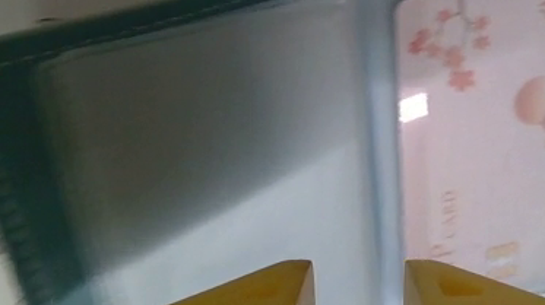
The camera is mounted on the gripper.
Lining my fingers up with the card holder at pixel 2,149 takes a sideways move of 0.066 m to the left.
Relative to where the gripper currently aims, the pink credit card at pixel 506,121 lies 0.036 m to the right and 0.002 m up.
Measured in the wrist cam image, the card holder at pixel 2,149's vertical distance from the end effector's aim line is 0.015 m up.
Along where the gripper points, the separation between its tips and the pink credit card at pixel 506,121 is 0.050 m.
